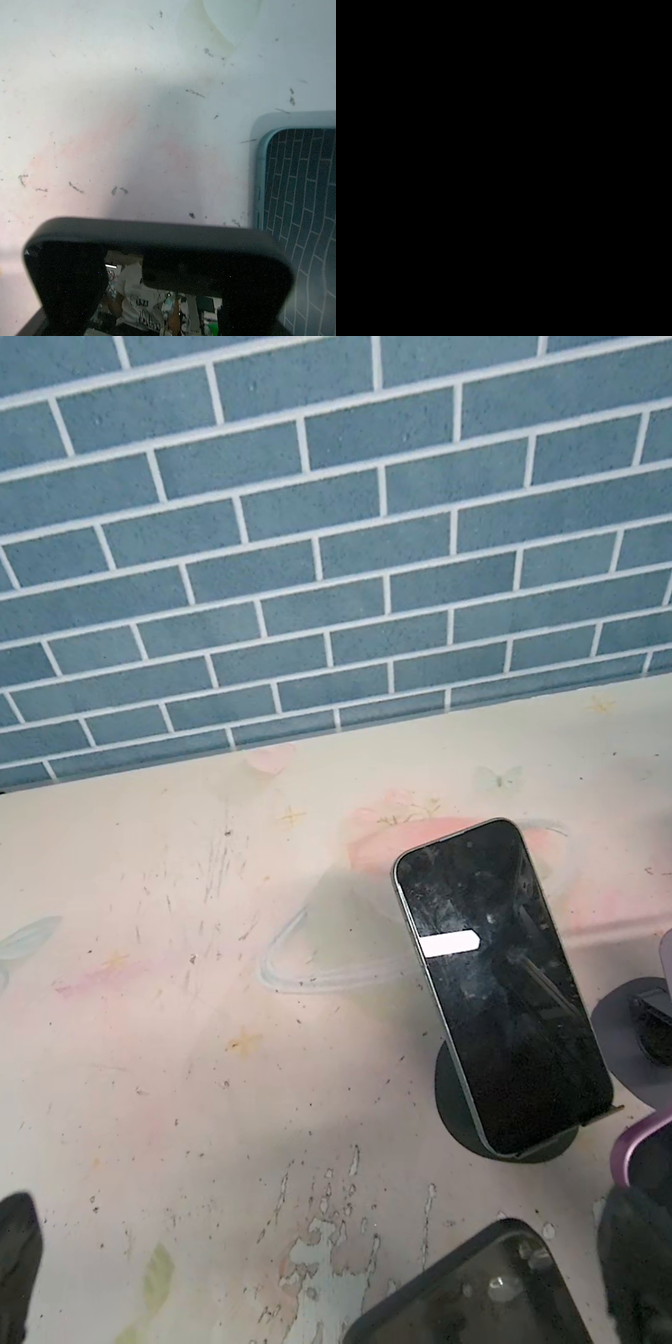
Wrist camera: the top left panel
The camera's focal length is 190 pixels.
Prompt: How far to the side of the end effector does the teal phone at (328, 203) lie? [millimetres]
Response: It's 100 millimetres right.

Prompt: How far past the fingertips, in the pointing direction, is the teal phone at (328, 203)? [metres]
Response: Close to 0.024 metres.

